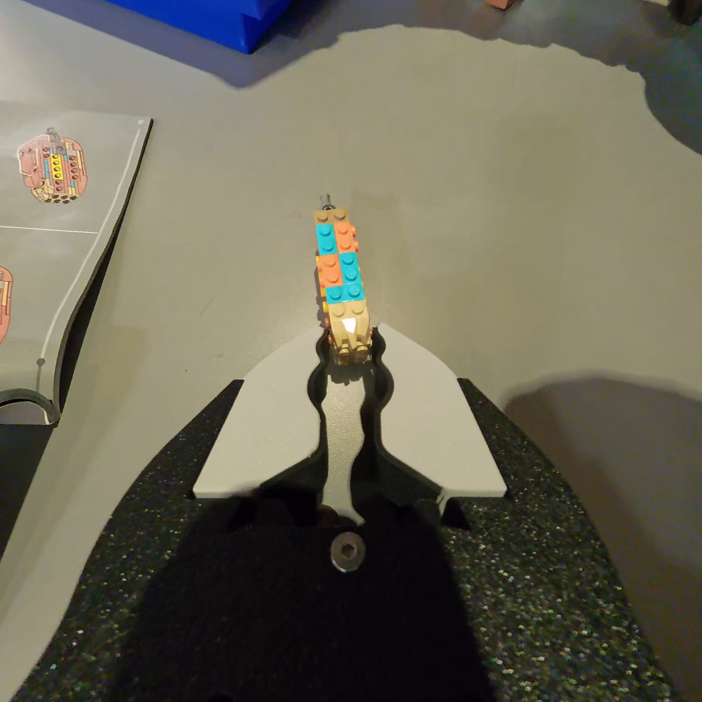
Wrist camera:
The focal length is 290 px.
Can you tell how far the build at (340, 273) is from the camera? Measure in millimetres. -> 129 millimeters.
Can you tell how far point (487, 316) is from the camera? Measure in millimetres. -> 171 millimeters.
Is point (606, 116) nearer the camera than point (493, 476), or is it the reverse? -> Point (493, 476).
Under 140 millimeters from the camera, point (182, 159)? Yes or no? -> No.
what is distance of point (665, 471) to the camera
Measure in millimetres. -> 151 millimeters.
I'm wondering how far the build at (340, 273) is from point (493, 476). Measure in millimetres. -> 96 millimeters.
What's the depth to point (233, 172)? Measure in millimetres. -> 188 millimeters.
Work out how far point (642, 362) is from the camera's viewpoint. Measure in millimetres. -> 170 millimeters.
